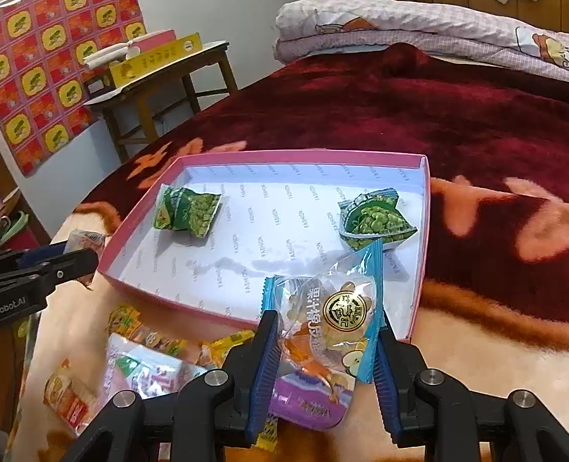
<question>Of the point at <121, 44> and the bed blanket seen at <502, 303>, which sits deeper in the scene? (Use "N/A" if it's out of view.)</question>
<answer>The point at <121, 44>.</answer>
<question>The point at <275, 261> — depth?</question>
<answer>24.8 cm.</answer>
